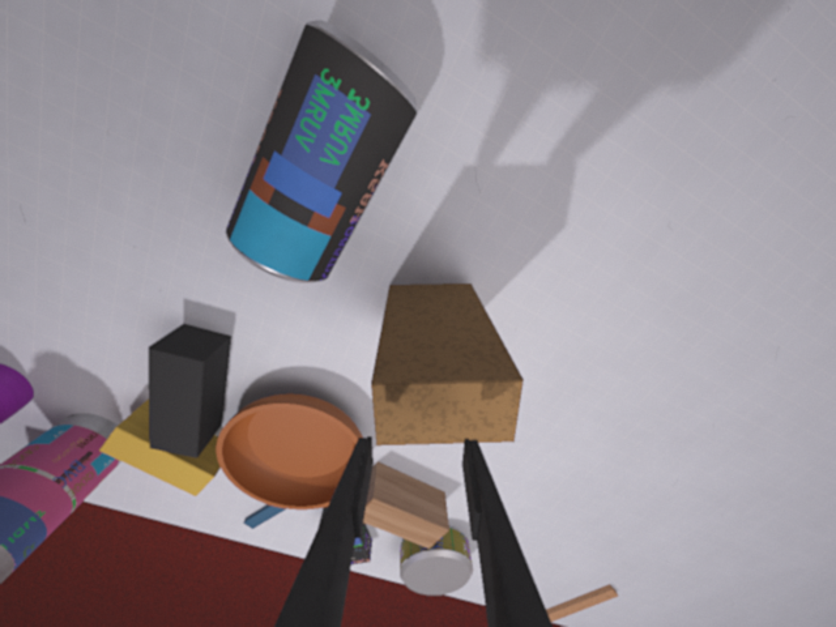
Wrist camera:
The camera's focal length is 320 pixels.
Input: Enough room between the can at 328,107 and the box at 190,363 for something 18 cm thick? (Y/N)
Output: N
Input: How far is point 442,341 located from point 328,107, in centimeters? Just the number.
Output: 12
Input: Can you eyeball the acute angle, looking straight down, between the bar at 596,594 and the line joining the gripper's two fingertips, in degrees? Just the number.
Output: 39
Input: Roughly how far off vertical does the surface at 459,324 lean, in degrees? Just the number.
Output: 0
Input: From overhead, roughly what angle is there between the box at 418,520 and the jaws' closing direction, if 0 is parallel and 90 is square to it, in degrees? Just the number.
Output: 33
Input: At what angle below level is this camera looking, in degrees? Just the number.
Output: 66
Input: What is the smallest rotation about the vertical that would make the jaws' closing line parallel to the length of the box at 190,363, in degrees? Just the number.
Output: 72
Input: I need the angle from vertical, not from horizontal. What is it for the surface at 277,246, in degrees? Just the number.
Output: 83
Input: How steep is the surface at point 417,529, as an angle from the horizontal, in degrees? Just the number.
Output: 0
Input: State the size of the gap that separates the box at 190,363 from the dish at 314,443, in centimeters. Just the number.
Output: 1
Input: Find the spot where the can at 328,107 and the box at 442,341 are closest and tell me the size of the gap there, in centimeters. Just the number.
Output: 4
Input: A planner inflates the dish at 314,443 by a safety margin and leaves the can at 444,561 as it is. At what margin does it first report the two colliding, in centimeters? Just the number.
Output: 12
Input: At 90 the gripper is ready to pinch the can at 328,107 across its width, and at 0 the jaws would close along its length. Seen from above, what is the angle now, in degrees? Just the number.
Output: 58
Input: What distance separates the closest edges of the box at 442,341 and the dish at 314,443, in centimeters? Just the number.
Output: 9
